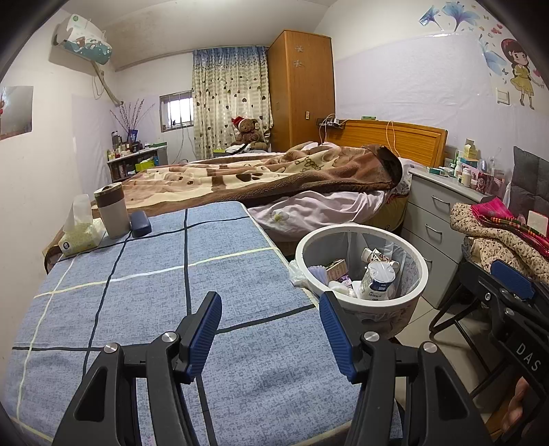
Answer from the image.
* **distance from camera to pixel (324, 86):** 180 centimetres
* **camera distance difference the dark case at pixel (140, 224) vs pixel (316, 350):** 26 centimetres
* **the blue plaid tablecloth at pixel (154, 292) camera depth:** 28 centimetres
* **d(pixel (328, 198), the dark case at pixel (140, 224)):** 64 centimetres
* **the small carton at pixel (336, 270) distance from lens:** 40 centimetres
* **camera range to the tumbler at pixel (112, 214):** 42 centimetres
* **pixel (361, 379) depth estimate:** 6 centimetres
